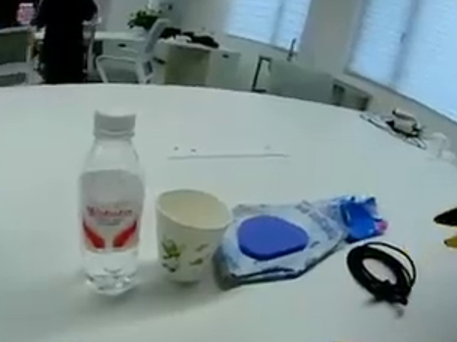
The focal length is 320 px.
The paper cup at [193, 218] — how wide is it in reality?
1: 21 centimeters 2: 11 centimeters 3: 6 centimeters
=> 3
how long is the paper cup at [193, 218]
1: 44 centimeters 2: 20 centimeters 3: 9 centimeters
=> 3
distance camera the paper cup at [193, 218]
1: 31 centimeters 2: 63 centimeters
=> 1
